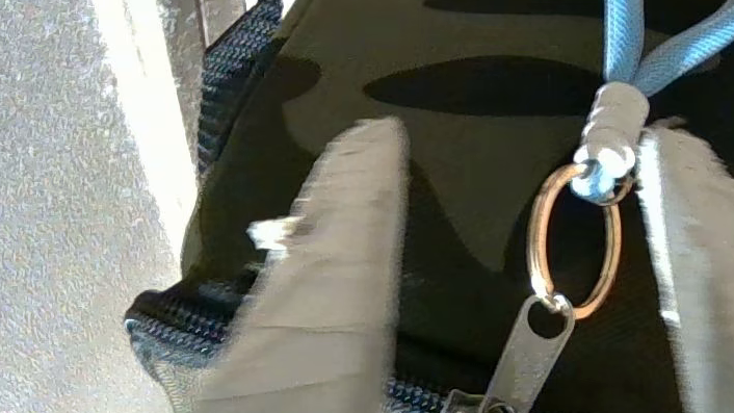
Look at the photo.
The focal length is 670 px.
Input: Please report the distance between the lens and the surface at (497, 364). No need to be exact.
Output: As far as I can tell, the surface at (497, 364) is 130 mm from the camera.
Input: am i right that the surface at (337, 105) is further from camera than the surface at (38, 302)
Output: No.
Input: the depth at the surface at (581, 246)? No need to be exact.
Output: The surface at (581, 246) is at a depth of 140 mm.
